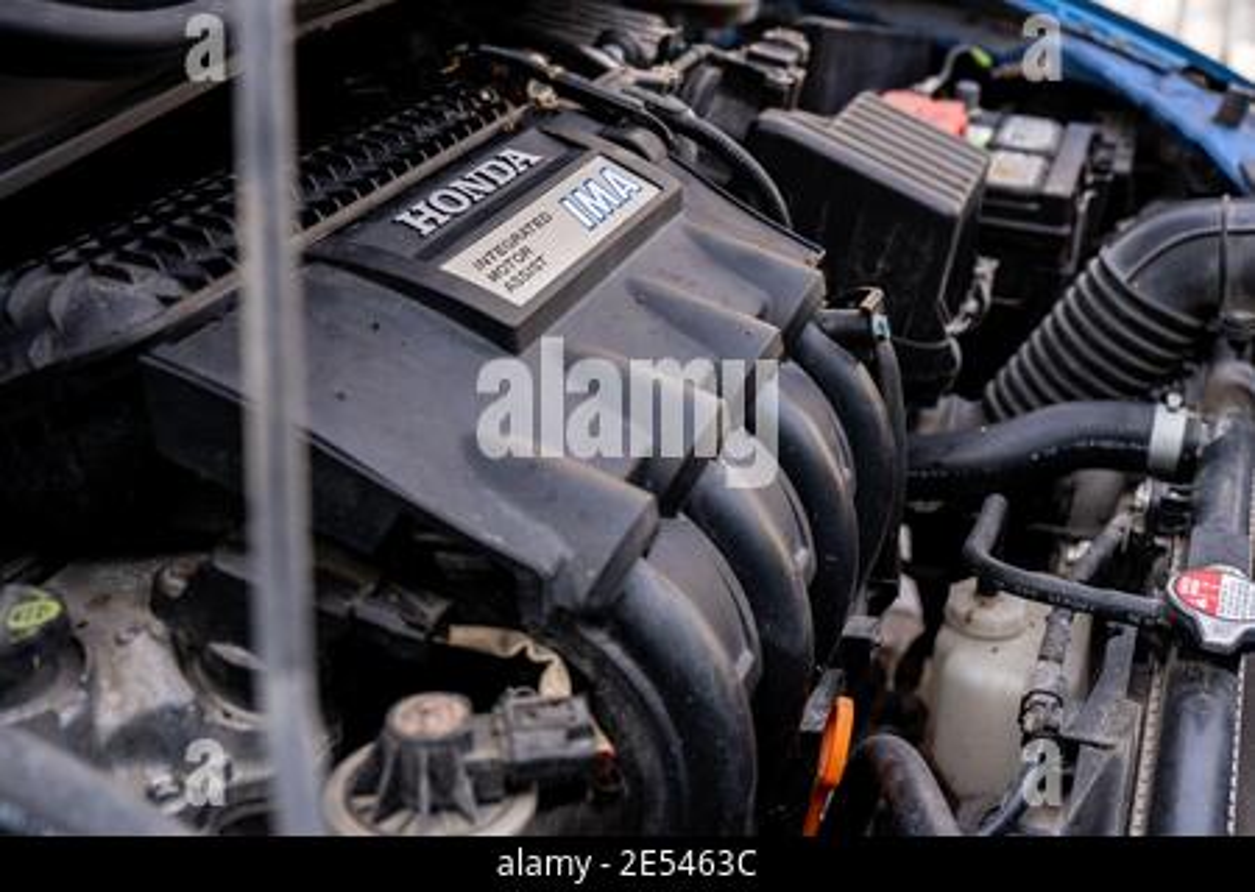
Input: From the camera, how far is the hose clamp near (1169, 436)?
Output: 1.52 m
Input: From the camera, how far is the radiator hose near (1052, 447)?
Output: 1.55 m
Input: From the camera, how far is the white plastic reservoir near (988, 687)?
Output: 1.49 m
